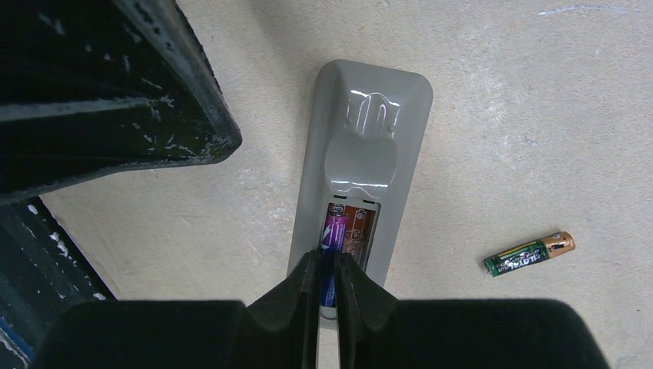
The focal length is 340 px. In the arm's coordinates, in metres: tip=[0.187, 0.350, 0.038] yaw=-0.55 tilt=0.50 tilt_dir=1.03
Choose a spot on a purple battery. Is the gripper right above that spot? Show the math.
Purple battery: at (334, 234)
Going straight down, the gripper lands at: (329, 224)
Gap right in the picture ≈ 0.003 m
Gap up in the picture ≈ 0.007 m (measured in the arm's xy plane; from this camera angle, the point appears below the landing spot)
Picture right, in the arm's axes = (cos(yaw), sin(yaw)) = (cos(-0.55), sin(-0.55)) = (0.853, -0.523)
Picture up, in the arm's axes = (-sin(yaw), cos(yaw)) = (0.523, 0.853)
Move = gap right × picture right + gap up × picture up = 0.003 × (0.853, -0.523) + 0.007 × (0.523, 0.853) = (0.006, 0.004) m
Goal = tip + move = (0.187, 0.350) + (0.006, 0.004) = (0.193, 0.354) m
Distance to move = √(0.006² + 0.004²) = 0.007 m
Lined up (within 0.02 m)? 0.007 < 0.02, so yes
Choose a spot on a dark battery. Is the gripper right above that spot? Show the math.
Dark battery: at (547, 247)
Going straight down, the gripper lands at: (329, 224)
Gap right in the picture ≈ 0.111 m
Gap up in the picture ≈ -0.009 m
Picture right, in the arm's axes = (cos(yaw), sin(yaw)) = (cos(-0.55), sin(-0.55)) = (0.853, -0.523)
Picture up, in the arm's axes = (-sin(yaw), cos(yaw)) = (0.523, 0.853)
Move = gap right × picture right + gap up × picture up = 0.111 × (0.853, -0.523) + (-0.009) × (0.523, 0.853) = (0.090, -0.066) m
Goal = tip + move = (0.187, 0.350) + (0.090, -0.066) = (0.277, 0.284) m
Distance to move = √(0.090² + (-0.066)²) = 0.112 m
Lined up (within 0.02 m)? 0.112 ≥ 0.02, so no
